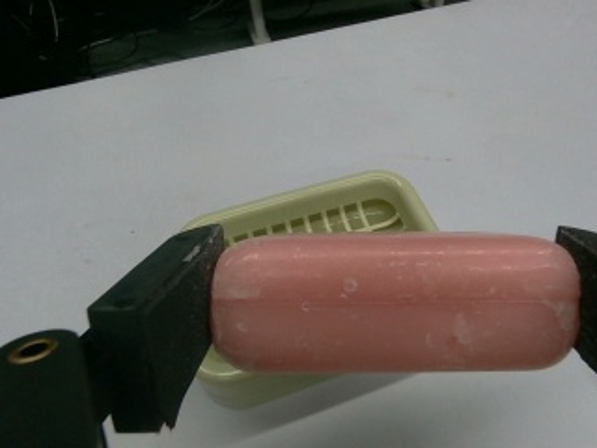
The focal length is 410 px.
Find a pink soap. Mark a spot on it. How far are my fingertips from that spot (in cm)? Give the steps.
Where the fingertips would meet: at (381, 251), depth: about 11.4 cm
Pink soap: at (347, 303), depth: about 7.8 cm
Ahead = object depth - fingertip depth = 7.8 - 11.4 = -3.6 cm
Right of the fingertips: about -0.9 cm
Down from the fingertips: about 0.8 cm
Total distance = sqrt(ahead^2 + right^2 + down^2) = sqrt((-3.6)^2 + (-0.9)^2 + 0.8^2) = 3.8 cm
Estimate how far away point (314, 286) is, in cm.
7.8
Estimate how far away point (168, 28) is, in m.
1.548
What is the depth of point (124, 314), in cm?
6.1
